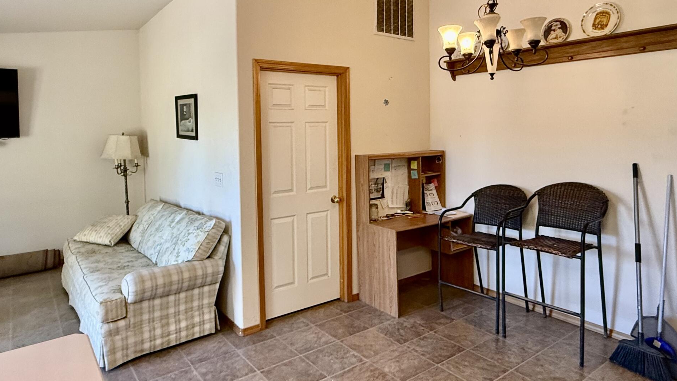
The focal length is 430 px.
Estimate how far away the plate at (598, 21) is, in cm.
318.2
